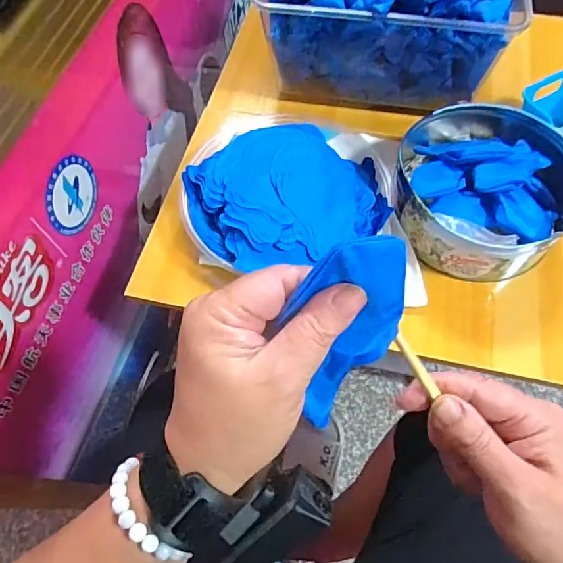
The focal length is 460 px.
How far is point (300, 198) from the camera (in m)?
0.510
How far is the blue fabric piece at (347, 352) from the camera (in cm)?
22.3
